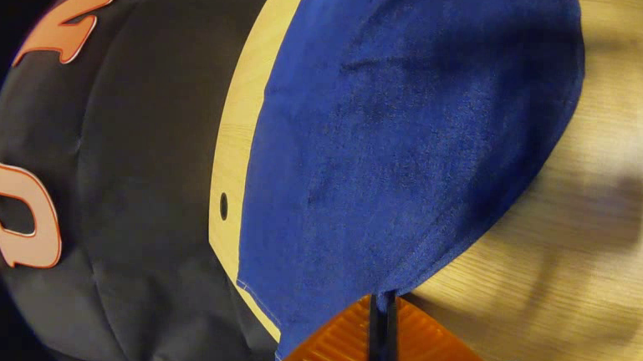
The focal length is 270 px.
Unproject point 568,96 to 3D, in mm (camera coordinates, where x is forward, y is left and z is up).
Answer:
(80, -112, 48)

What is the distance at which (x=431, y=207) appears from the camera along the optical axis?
14.3cm

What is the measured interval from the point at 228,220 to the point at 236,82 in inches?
13.31

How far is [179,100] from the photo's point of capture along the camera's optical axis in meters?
0.534

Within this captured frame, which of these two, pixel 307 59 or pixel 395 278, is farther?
pixel 307 59

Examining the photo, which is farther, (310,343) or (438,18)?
(438,18)

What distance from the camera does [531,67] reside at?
0.305ft

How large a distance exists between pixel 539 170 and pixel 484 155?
0.101ft

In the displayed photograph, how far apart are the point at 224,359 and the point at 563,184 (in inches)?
34.21

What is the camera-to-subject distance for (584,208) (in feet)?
0.253

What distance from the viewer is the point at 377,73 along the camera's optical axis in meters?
0.182

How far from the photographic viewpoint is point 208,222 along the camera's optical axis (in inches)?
27.10

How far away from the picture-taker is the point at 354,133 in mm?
197

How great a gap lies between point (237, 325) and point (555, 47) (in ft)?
3.058

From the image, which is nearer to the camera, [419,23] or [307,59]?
[419,23]

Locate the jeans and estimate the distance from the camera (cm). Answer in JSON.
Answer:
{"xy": [408, 99], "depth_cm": 16.1}

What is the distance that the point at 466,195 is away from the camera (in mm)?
126

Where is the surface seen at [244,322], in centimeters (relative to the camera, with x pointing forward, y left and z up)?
(68.7, 26.0, -47.8)
